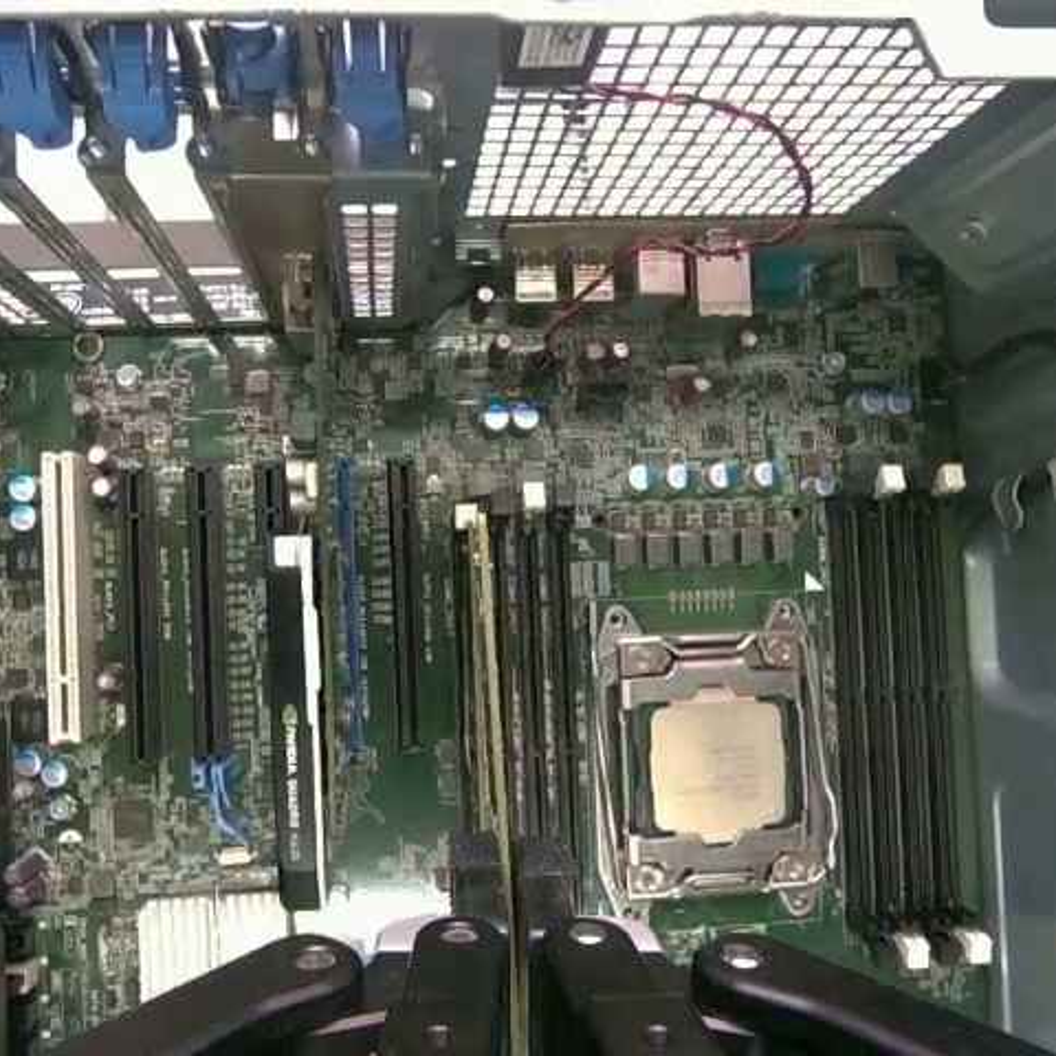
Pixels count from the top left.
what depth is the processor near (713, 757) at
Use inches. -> 11 in.
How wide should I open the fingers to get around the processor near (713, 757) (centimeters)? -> 4 cm.
